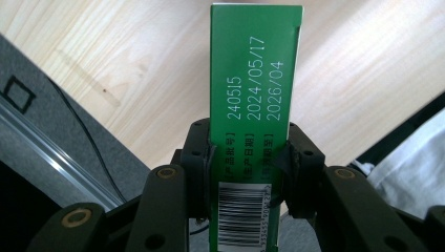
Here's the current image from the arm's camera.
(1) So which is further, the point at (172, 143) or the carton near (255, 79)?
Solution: I'd go with the point at (172, 143).
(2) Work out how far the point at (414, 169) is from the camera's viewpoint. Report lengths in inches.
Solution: The camera is 11.1 in from the point at (414, 169).
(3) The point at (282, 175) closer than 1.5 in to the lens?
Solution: no
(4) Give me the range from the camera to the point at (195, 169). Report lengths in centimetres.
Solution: 7.7 cm from the camera.
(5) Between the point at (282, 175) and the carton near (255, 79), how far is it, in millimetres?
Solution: Approximately 37 mm.
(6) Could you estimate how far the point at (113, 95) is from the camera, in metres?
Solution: 0.257 m.
